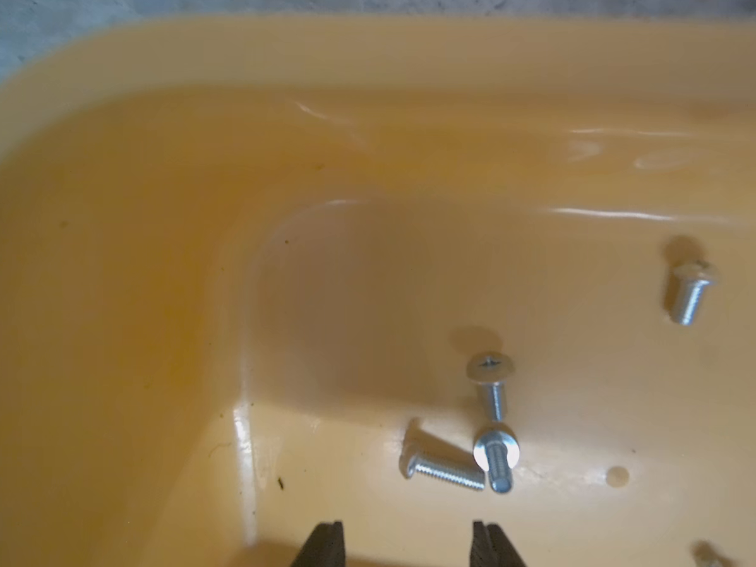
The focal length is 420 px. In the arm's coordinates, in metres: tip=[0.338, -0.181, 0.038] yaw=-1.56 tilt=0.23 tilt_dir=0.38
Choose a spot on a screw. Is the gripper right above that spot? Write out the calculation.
Screw: pixel (698, 275)
Going straight down, the gripper lands at: (417, 471)
Gap right in the picture ≈ 0.064 m
Gap up in the picture ≈ 0.052 m
Picture right, in the arm's axes = (cos(yaw), sin(yaw)) = (cos(-1.56), sin(-1.56)) = (0.011, -1.000)
Picture up, in the arm's axes = (-sin(yaw), cos(yaw)) = (1.000, 0.011)
Move = gap right · picture right + gap up · picture up = 0.064 · (0.011, -1.000) + 0.052 · (1.000, 0.011) = (0.053, -0.063) m
Target = tip + move = (0.338, -0.181) + (0.053, -0.063) = (0.391, -0.244) m
Length of the move = √(0.053² + (-0.063)²) = 0.082 m
Lined up (within 0.02 m)? 0.082 ≥ 0.02, so no
